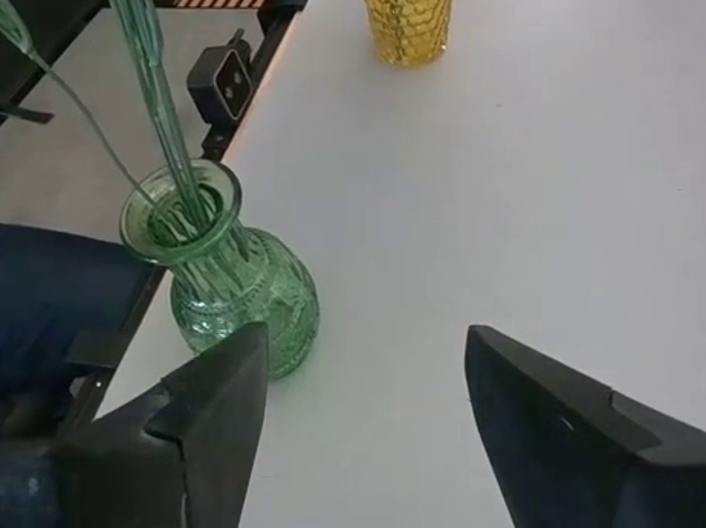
<question>Which side of the fingers is the yellow vase at pixel (408, 2) on, and how far over?
Options: 5.1 cm to the left | 5.1 cm to the right</question>
<answer>5.1 cm to the right</answer>
<question>Determine how far the end effector tips are from the green vase at pixel (242, 281).
Options: 12.0 cm | 21.9 cm</question>
<answer>12.0 cm</answer>
<question>How far does the hand need to go straight ahead to be even with the yellow vase at pixel (408, 2)?
Options: 31.7 cm | 12.2 cm | 19.7 cm | 7.6 cm</question>
<answer>31.7 cm</answer>
<question>Looking at the wrist camera feed, what's the up/down separation between the yellow vase at pixel (408, 2) and the gripper's pointing line?
Options: 10.5 cm up | 10.5 cm down</question>
<answer>10.5 cm up</answer>
